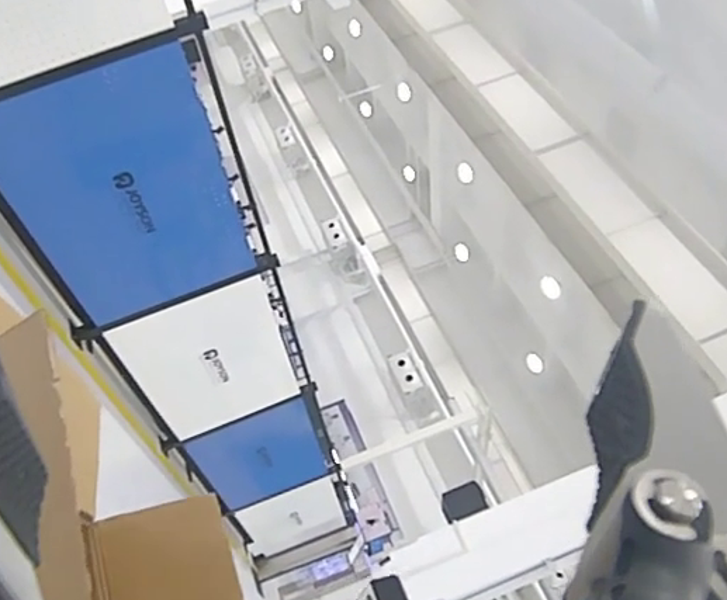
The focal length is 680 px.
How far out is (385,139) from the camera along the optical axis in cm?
890.7

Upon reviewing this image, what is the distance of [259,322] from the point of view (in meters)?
4.010

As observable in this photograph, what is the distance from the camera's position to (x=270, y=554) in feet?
21.014

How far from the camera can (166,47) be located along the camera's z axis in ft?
8.270

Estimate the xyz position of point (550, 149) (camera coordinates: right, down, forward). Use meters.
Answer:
(2.008, -1.630, 7.408)

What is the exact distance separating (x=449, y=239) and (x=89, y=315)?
5.741m

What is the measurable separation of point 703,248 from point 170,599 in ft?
24.333

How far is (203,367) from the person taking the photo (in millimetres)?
4134

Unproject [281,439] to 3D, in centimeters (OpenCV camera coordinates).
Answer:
(-61.1, 105.3, 511.0)

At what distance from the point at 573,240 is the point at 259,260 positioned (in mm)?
4866

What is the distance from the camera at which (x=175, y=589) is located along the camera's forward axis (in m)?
0.614

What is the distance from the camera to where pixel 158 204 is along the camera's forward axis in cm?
309.5

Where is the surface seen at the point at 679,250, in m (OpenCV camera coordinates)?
(3.172, -0.504, 7.055)

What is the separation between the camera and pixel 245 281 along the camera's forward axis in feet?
12.168

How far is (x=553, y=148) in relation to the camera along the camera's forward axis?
741.5 cm
